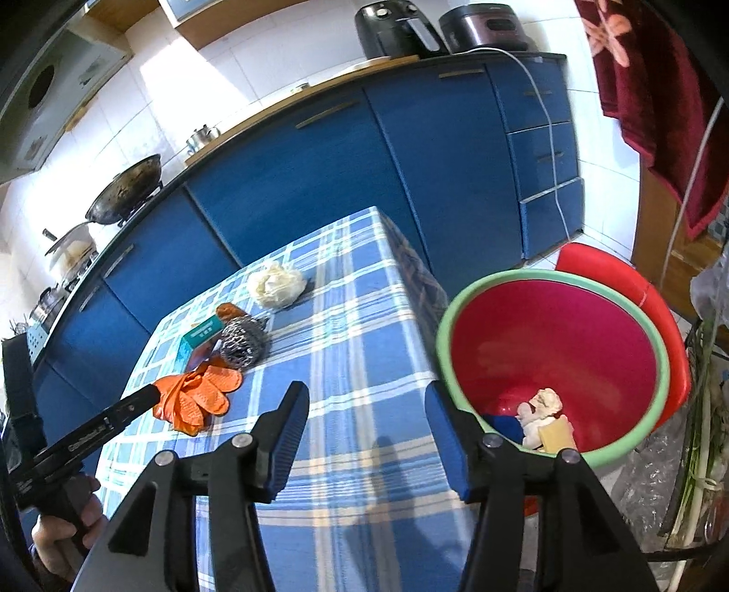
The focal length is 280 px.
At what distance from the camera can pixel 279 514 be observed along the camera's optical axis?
14.9cm

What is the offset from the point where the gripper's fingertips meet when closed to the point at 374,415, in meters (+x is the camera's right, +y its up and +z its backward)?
(0.005, -0.031, -0.053)

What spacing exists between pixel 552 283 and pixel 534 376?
0.16 metres

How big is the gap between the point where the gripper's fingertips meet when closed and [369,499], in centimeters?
7.3

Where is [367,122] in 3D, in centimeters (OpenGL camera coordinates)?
(0.5, 44.9, -53.8)

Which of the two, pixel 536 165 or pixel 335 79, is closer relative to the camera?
pixel 335 79

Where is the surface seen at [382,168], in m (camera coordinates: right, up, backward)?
(0.040, 0.361, -0.616)

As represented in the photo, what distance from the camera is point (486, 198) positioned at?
28.98 inches

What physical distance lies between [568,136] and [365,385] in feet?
3.67

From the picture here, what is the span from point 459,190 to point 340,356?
674mm

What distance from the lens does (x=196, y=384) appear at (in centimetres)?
25.2

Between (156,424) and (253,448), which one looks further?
(156,424)

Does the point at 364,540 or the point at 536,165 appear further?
the point at 536,165

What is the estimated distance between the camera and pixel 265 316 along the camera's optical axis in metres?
0.33

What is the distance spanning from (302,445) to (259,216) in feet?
1.87

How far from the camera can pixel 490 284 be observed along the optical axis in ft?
0.99

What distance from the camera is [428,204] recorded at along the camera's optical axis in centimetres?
70.5

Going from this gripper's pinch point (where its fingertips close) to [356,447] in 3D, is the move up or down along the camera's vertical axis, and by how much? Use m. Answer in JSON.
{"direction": "down", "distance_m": 0.050}

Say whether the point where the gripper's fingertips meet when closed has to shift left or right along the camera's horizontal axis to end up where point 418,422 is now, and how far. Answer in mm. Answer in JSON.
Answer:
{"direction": "right", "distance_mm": 33}

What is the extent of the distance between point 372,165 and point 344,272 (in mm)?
423

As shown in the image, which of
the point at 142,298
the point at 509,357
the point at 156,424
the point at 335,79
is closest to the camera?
the point at 156,424

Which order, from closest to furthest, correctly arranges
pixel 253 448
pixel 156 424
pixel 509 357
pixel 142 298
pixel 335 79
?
pixel 253 448, pixel 156 424, pixel 509 357, pixel 335 79, pixel 142 298

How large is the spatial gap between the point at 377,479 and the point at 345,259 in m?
0.26

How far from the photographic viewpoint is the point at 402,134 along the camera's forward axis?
57.3 centimetres

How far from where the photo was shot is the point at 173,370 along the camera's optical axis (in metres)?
0.34

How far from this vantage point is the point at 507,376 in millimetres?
385

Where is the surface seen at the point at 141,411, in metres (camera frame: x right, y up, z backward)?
(-0.183, -0.078, -0.164)
